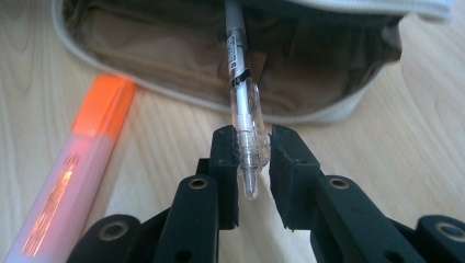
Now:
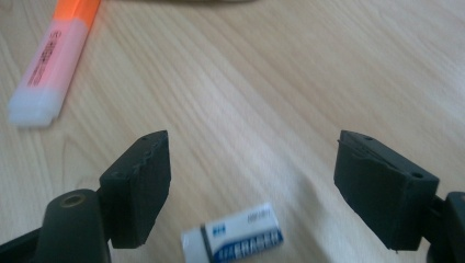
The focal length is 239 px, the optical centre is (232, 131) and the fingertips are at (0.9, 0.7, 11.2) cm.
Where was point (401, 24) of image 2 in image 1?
out of view
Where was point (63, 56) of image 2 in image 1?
[75, 200]
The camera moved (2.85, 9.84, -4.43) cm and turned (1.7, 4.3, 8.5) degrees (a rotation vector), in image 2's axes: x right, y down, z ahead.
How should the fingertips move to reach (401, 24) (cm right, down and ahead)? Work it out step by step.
In image 1: out of view, so can't triangulate
Depth by eye ≈ 17.5 cm
Right of the camera ≈ 12.6 cm
Down from the camera ≈ -7.9 cm
From the fingertips = (right, down, depth) - fingertips = (12.6, -7.9, 17.5) - (0.9, 0.7, 11.2) = (11.7, -8.6, 6.3) cm
Is that point where the fingertips would close? no
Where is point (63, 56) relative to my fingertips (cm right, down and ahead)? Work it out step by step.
In image 1: (75, 200)
Lens distortion: small
Corrected for the turn = (75, 200) rotated by (-1.7, -4.3, -8.5) degrees = (60, 237)
Shift in y = 237 - 56 = 181 px
Pixels from centre = 237 - 131 = 106 px
Depth = (focal length × move down - pixels from centre × move ahead) / shift = (239 × 9.84 - 106 × (-4.43)) / 181 = (2351.76 - (-469.58)) / 181 = 2821.34 / 181 = 15.6 cm
Right of the camera ≈ -11.2 cm
Down from the camera ≈ -4.9 cm
From the fingertips = (right, down, depth) - fingertips = (-11.2, -4.9, 15.6) - (0.9, 0.7, 11.2) = (-12.1, -5.6, 4.4) cm
Is that point where the fingertips would close? no
